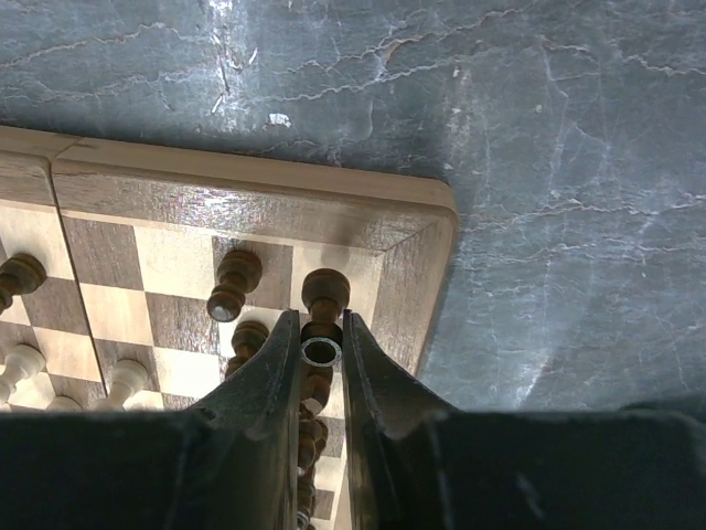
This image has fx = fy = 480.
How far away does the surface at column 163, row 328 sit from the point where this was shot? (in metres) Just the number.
0.199
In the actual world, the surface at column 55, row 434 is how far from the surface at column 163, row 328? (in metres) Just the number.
0.178
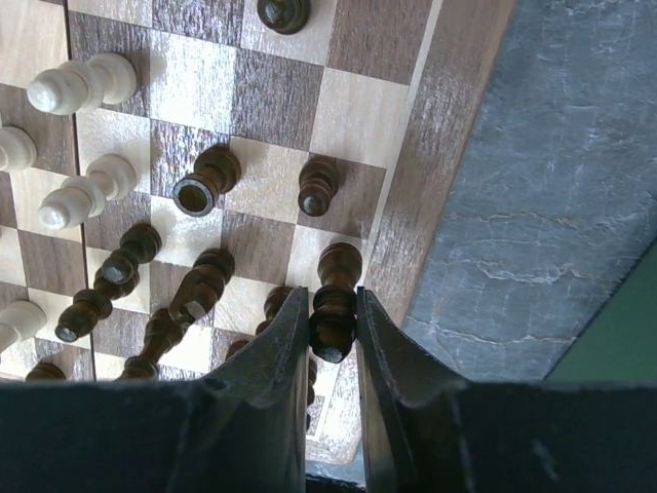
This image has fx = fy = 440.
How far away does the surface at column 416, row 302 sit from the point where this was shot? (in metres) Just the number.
0.222
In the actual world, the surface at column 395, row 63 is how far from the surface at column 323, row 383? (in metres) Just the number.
0.151
